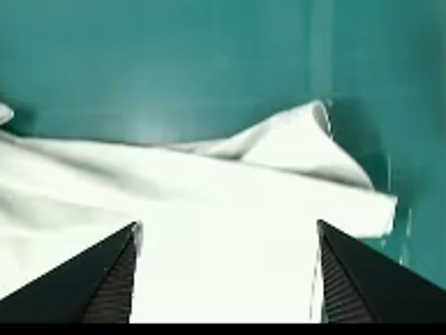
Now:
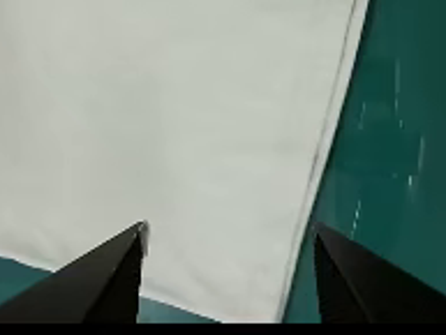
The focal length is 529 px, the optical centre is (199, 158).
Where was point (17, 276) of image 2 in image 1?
out of view
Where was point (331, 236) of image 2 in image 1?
on the gripper
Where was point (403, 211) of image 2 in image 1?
out of view
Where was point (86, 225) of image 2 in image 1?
out of view
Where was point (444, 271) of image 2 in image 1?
out of view
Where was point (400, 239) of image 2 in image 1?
out of view
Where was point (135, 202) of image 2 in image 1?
out of view
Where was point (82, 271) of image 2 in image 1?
on the gripper
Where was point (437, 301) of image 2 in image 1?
on the gripper
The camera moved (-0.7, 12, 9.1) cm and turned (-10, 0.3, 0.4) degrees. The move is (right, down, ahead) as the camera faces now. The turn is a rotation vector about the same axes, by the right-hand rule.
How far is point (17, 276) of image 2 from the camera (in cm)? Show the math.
In image 1: out of view, so can't triangulate
Depth ≈ 42.1 cm
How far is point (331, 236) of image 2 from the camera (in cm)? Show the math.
In image 1: it moves with the camera, so can't triangulate
Depth ≈ 15.0 cm
